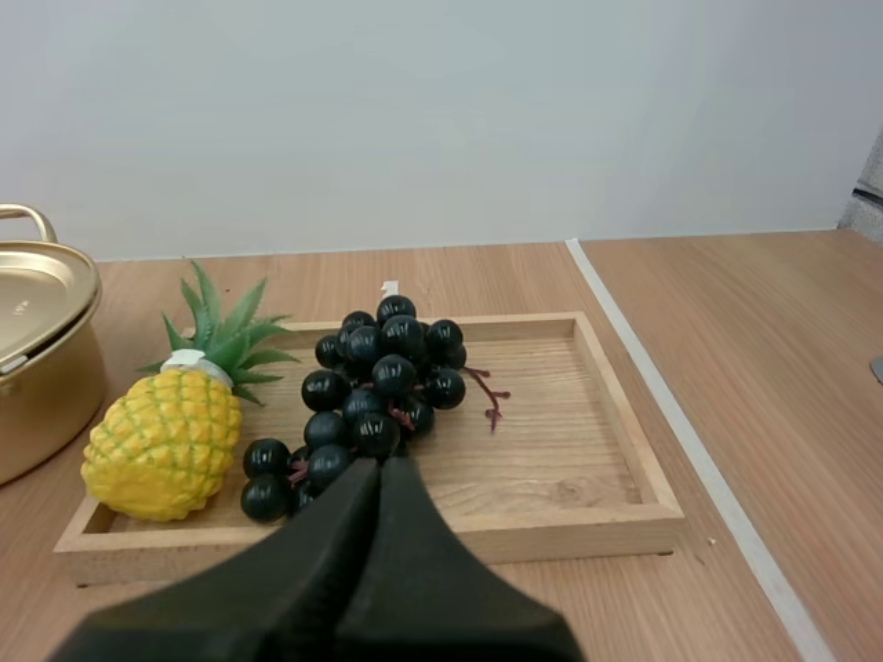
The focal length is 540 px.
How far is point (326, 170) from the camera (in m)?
0.437
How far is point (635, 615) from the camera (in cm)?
21.3
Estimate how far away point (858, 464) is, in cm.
27.5
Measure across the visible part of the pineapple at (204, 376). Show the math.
True size ≈ 13.4 cm
Edge pixels: (123, 512), (262, 281)
Size in pixels = √((262 − 123)² + (512 − 281)²) = 270 px
